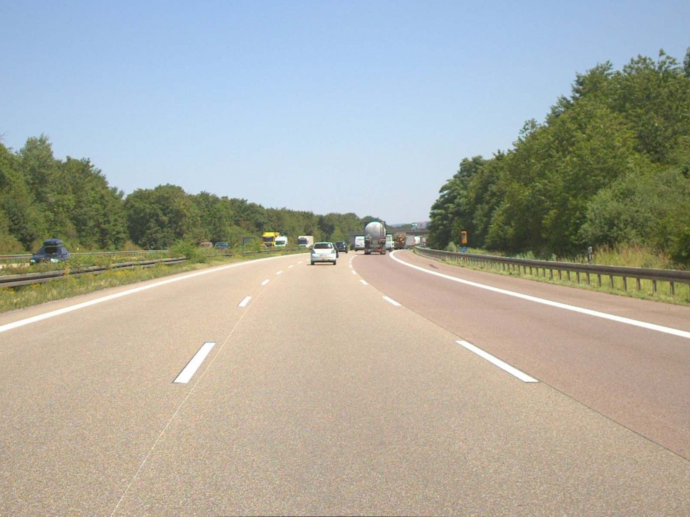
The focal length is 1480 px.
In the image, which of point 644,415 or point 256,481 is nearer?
point 256,481

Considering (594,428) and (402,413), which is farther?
(402,413)

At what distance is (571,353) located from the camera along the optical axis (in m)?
20.5

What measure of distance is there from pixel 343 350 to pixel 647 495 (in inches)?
476

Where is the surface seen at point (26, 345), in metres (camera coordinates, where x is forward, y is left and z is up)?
(22.01, 4.77, -1.29)

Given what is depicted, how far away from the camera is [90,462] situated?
10301mm

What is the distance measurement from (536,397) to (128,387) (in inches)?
168

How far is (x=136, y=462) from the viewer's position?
1025 cm

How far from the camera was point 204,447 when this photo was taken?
11.0 meters

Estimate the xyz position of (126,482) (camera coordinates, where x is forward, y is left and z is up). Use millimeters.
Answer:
(9393, 1393, -1417)

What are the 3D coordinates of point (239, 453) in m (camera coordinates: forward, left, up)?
(10.71, 0.76, -1.40)

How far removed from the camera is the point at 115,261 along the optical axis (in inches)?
2195

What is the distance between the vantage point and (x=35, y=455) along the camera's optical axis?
1064 cm

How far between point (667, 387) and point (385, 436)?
502 centimetres

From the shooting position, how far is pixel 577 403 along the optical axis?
46.8ft

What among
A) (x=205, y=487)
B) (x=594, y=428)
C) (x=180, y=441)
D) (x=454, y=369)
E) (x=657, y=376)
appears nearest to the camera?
(x=205, y=487)

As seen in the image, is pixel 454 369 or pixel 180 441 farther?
pixel 454 369

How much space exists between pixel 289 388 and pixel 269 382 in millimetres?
657

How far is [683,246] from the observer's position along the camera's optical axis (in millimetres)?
59919

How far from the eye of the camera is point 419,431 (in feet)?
40.0

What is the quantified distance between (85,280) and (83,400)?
34.5 metres

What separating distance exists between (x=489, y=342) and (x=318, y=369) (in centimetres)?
536

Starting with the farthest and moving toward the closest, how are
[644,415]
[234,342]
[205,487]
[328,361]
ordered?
1. [234,342]
2. [328,361]
3. [644,415]
4. [205,487]
